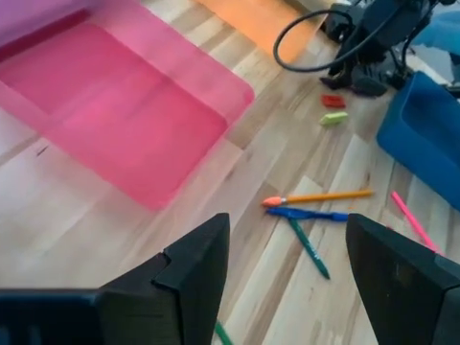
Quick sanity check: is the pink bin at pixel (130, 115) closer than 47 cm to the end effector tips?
yes
